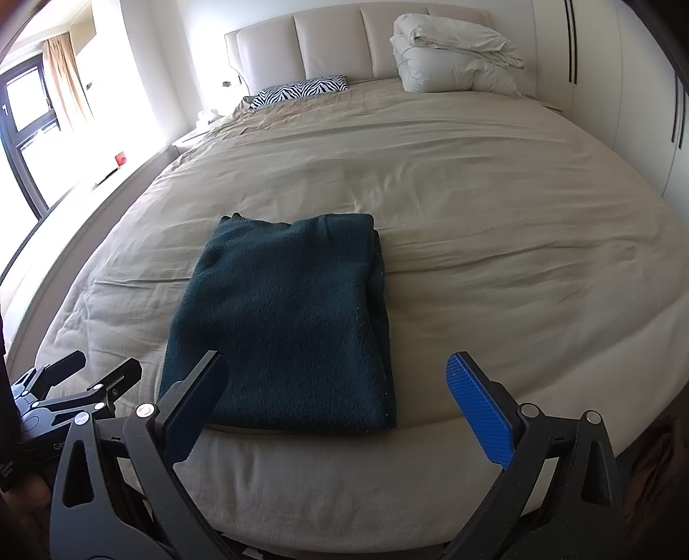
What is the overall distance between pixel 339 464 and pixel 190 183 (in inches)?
33.85

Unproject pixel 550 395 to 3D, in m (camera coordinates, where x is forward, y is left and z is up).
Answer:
(0.180, -0.213, -0.118)

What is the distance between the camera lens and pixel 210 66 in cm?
149.8

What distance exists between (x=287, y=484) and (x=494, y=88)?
65.33 inches

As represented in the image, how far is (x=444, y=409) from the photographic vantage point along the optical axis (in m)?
0.21

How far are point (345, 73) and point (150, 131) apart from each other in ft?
5.23

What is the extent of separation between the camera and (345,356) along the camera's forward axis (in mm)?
226

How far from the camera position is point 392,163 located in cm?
57.6

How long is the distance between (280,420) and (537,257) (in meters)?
0.41

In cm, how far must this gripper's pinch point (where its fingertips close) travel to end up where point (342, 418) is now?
10.2

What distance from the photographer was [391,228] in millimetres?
414

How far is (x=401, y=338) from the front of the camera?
0.900ft

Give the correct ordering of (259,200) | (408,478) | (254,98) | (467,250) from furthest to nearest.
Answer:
(254,98)
(259,200)
(467,250)
(408,478)

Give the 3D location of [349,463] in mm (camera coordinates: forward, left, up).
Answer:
(196, -12, -167)

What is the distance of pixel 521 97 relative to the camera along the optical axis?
3.308 ft

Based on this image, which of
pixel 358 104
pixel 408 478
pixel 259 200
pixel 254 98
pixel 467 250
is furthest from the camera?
pixel 254 98

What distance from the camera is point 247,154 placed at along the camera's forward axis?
2.596 ft

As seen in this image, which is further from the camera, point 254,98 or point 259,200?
point 254,98

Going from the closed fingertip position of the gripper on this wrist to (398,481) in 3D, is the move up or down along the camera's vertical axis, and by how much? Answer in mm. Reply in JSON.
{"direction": "down", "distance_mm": 141}

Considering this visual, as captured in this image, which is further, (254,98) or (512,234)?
(254,98)

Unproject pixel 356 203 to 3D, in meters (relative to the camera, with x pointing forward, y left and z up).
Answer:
(0.491, -0.038, 0.140)

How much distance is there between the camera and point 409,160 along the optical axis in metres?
0.58

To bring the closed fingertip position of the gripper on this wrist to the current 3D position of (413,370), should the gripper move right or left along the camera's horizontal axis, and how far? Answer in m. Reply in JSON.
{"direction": "right", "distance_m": 0.076}

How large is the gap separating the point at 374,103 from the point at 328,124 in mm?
367

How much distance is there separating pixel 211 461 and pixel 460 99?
145.9 cm

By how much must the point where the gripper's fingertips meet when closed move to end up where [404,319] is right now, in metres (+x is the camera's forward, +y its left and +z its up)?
(0.161, -0.075, -0.012)

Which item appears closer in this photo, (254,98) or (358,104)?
(358,104)
